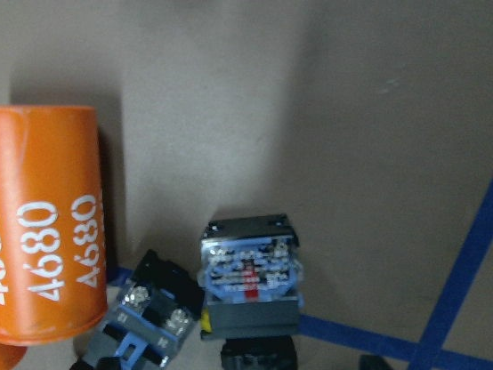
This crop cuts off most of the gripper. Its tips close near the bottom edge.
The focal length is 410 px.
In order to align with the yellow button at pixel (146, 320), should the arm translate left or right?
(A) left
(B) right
A
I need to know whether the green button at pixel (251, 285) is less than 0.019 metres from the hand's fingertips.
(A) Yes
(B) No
B
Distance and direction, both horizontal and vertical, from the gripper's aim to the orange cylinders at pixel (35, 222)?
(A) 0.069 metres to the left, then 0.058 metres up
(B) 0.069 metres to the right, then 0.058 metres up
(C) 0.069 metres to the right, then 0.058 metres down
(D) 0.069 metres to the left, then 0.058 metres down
A
